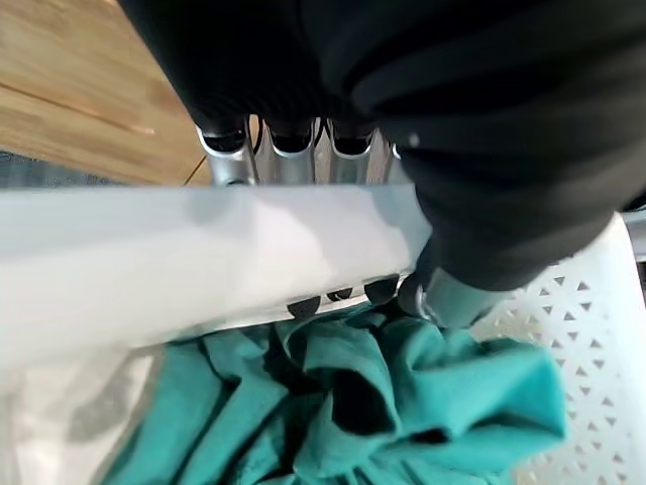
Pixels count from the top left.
Measured in 3D, the distance from the surface at (93, 201) to the surface at (217, 98) is 4 centimeters.
Of the surface at (596, 162) and the surface at (217, 98), nearest the camera position is the surface at (596, 162).
The range from the camera to the surface at (193, 287) is 7 centimeters.
